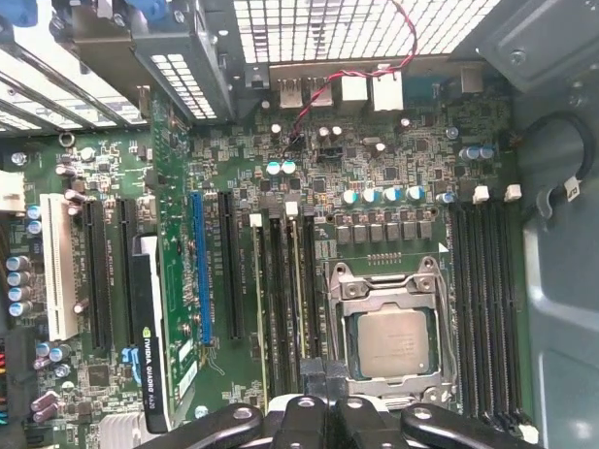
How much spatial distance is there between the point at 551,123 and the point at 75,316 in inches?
11.76

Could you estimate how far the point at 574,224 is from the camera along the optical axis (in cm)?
21.0

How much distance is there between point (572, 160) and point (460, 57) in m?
0.081

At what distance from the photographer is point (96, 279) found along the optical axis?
0.228 meters

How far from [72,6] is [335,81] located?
0.135 m

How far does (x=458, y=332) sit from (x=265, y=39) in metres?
0.205

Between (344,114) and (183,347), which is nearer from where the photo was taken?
(183,347)

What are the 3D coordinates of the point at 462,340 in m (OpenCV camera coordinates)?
(0.103, 0.074, 0.242)

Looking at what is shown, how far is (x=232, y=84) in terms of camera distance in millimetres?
221

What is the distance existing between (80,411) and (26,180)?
14.6cm

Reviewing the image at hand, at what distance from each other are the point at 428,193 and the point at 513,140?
60 millimetres

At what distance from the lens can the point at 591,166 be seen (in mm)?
194

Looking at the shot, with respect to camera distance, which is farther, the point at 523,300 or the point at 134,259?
the point at 523,300

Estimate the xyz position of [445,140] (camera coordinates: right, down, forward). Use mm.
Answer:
(93, -54, 246)

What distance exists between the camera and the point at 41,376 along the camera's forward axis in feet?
0.760

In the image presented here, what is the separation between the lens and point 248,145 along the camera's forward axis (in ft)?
0.791

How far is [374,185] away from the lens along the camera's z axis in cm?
24.3

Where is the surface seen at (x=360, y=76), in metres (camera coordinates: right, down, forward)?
(0.034, -0.083, 0.215)

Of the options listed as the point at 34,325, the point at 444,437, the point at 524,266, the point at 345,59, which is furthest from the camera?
the point at 524,266

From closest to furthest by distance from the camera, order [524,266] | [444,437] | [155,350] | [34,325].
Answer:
[444,437], [155,350], [34,325], [524,266]

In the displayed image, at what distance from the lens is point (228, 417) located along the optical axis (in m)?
0.100

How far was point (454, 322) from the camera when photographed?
0.244m

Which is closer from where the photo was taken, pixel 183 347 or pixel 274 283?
pixel 183 347
